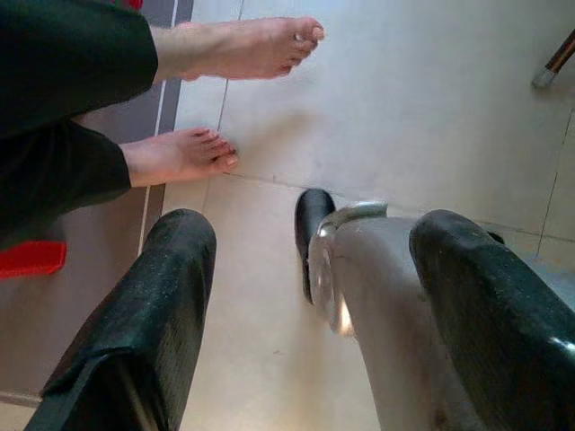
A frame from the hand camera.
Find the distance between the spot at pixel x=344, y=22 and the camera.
Approximately 23.8 inches.

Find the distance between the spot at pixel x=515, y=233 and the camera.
Approximately 24.5 inches.

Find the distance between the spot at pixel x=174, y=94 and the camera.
Approximately 24.1 inches.

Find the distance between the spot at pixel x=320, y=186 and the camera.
Approximately 24.7 inches.

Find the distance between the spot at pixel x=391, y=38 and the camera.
Approximately 23.9 inches.

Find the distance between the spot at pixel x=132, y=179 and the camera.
Approximately 21.4 inches.

